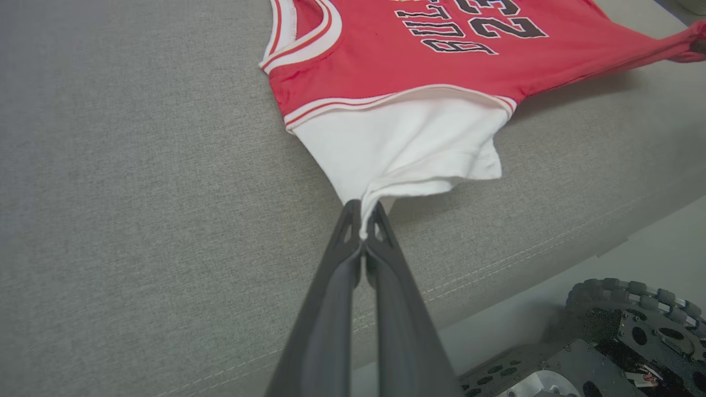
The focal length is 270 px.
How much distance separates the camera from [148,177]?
182 mm

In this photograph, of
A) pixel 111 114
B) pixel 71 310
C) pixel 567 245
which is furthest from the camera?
pixel 567 245

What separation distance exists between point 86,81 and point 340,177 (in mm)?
232

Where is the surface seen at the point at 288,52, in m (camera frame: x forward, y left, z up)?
(0.226, 0.055, 0.116)

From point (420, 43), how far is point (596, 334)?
48.1 centimetres

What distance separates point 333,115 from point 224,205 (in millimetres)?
96

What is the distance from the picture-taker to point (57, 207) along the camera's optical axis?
16.8 cm

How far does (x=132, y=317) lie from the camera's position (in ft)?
0.503

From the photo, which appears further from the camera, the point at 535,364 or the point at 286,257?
the point at 535,364

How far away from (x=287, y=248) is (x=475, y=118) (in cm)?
14.8

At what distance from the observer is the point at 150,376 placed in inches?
5.75

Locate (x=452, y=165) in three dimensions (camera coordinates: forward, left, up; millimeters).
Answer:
(129, -48, 11)

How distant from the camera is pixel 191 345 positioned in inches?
6.11

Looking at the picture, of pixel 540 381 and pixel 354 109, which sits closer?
pixel 354 109

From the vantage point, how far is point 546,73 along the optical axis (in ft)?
0.787

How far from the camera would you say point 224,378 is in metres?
0.154

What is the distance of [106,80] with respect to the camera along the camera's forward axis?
0.690 feet

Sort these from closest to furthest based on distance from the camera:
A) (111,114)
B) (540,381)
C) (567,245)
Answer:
1. (111,114)
2. (567,245)
3. (540,381)

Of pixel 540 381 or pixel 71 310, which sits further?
pixel 540 381

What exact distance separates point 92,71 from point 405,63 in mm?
265

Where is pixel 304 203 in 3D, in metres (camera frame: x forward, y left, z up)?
(0.191, 0.034, -0.010)

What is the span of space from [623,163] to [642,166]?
25 mm

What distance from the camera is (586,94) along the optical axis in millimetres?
269
